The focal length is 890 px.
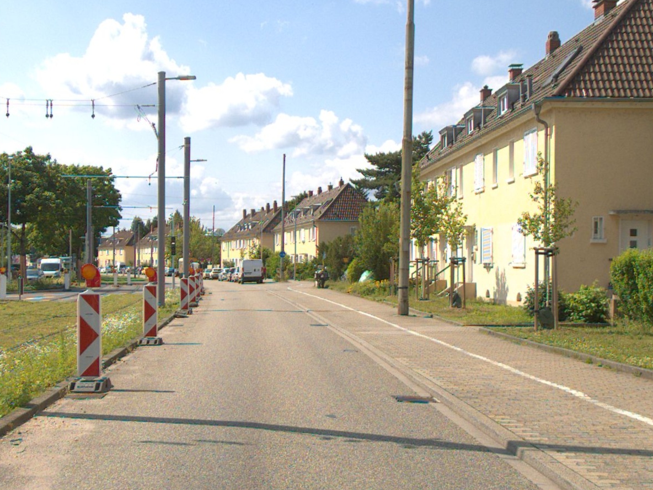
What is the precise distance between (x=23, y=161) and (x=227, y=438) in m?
63.5

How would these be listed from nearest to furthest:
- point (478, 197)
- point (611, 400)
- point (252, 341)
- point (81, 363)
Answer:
point (611, 400) → point (81, 363) → point (252, 341) → point (478, 197)

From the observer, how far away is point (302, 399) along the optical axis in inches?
394

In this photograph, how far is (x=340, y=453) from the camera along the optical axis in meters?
7.12

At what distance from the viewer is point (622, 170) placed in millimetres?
28273

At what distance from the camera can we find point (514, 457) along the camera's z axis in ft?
23.9

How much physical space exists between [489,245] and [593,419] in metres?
26.5

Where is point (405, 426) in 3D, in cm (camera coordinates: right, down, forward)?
(74, 164, 844)

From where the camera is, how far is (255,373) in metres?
12.3

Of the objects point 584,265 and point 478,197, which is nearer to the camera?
point 584,265

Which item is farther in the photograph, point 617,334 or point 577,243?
point 577,243

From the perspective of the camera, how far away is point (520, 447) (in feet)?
25.5

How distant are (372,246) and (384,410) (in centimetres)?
3634

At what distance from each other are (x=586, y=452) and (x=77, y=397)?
5934 millimetres

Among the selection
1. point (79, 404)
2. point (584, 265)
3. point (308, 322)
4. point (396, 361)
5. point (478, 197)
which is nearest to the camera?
point (79, 404)

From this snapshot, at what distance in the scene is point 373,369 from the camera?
13.2m

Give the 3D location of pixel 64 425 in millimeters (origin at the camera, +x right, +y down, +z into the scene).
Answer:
(-2477, 1632, 8284)

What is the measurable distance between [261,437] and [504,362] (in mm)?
7070

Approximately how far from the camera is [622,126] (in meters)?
28.3

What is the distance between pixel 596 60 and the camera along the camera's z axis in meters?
29.0

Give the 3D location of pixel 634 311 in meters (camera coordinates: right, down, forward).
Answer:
(7.16, 1.48, 21.18)

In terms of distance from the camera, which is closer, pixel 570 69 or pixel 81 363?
pixel 81 363

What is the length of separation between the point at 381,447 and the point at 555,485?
1.58m
